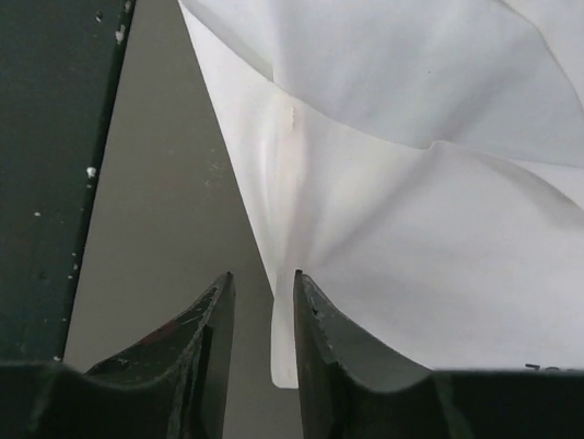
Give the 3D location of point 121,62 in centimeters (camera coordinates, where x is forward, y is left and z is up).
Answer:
(15.3, 6.2, 5.7)

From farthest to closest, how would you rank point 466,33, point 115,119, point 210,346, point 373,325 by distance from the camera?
point 373,325 > point 115,119 > point 466,33 > point 210,346

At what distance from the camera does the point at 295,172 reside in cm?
15.9

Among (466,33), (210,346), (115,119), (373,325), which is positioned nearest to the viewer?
(210,346)

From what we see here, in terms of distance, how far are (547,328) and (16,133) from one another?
224 mm

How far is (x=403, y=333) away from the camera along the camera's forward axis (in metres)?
0.180

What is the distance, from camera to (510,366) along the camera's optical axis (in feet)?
0.592

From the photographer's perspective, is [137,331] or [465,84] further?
[137,331]

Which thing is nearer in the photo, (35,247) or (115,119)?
(115,119)

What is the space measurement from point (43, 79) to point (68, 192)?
0.044m

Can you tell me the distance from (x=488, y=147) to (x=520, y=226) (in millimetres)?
33

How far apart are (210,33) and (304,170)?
0.058 meters

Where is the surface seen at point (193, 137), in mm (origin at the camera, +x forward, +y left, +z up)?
(160, 37, 31)

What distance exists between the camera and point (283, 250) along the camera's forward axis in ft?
0.564

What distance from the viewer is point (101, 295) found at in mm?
190

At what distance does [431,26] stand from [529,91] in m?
0.039

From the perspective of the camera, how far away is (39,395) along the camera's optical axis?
0.031 meters

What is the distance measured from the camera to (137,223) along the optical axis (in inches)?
6.91

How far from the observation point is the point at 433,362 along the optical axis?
18.4 cm

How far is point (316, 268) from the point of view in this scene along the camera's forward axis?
0.173 meters

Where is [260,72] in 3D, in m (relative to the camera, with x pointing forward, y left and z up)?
(0.150, 0.011, 0.051)

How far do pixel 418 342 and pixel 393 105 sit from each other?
0.321ft

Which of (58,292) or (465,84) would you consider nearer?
(465,84)
